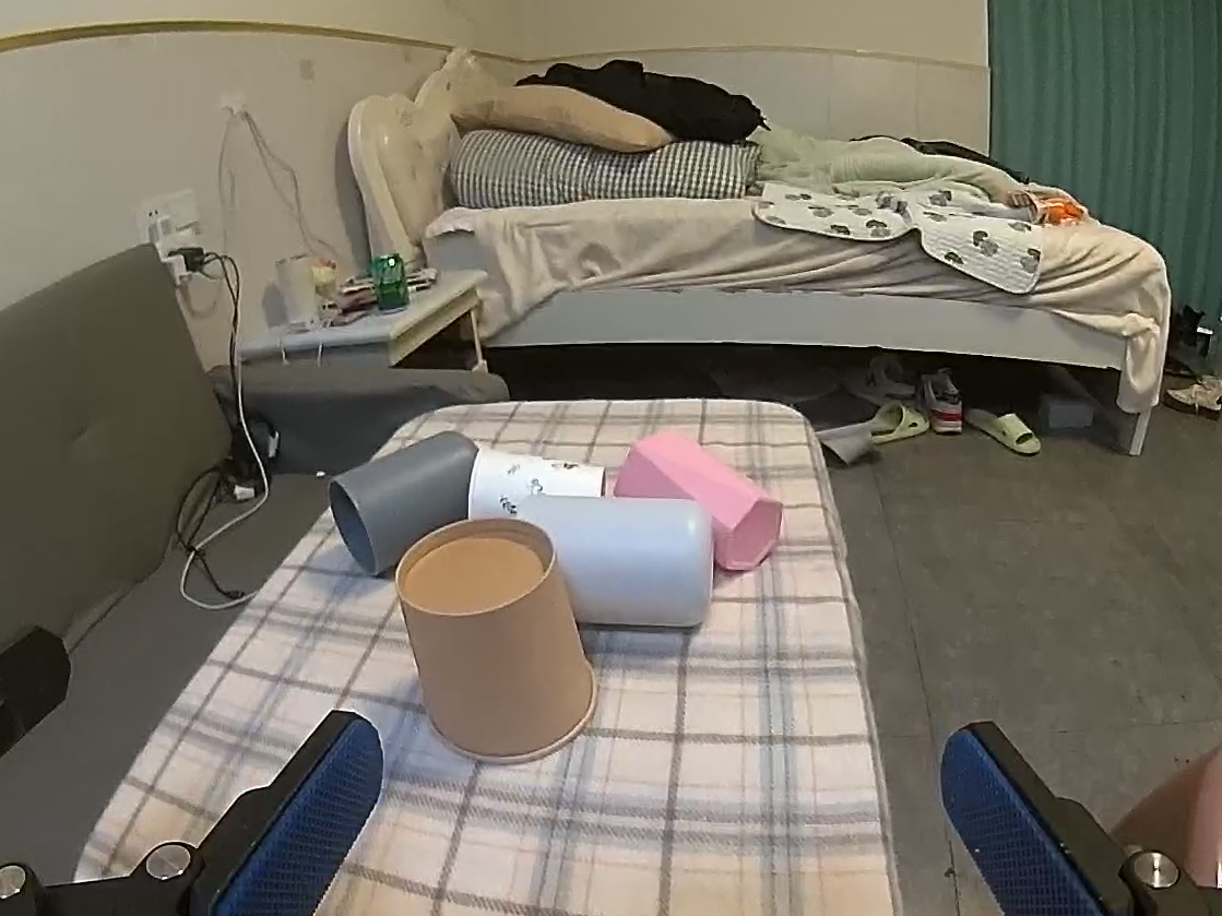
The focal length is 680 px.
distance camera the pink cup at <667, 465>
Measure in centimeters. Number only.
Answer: 41.6
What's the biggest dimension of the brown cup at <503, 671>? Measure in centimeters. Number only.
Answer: 11.4
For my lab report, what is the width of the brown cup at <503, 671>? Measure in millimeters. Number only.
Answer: 72
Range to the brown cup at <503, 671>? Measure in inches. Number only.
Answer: 10.8
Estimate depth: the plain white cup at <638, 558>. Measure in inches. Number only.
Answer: 13.4
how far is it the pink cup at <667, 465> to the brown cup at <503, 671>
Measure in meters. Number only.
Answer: 0.187
